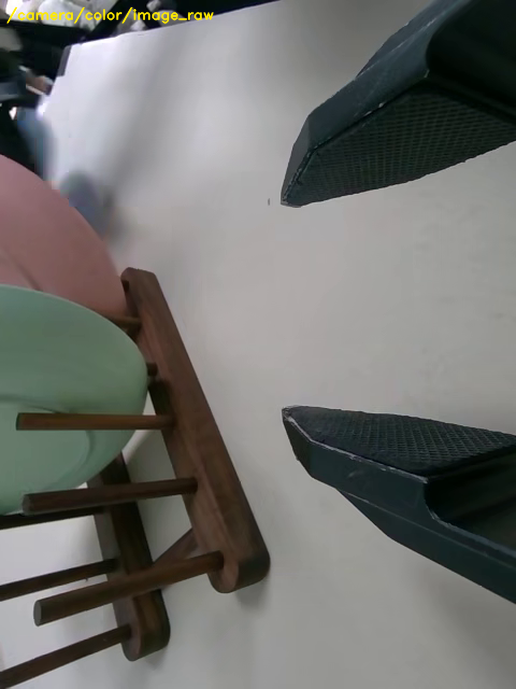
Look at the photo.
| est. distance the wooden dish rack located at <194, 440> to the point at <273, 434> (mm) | 43 |
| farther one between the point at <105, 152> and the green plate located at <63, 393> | point at <105, 152> |
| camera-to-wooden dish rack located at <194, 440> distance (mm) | 222 |
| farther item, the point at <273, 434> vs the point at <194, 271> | point at <194, 271> |
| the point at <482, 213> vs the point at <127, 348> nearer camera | point at <482, 213> |
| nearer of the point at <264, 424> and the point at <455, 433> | point at <455, 433> |
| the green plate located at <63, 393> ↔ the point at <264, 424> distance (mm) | 97 |
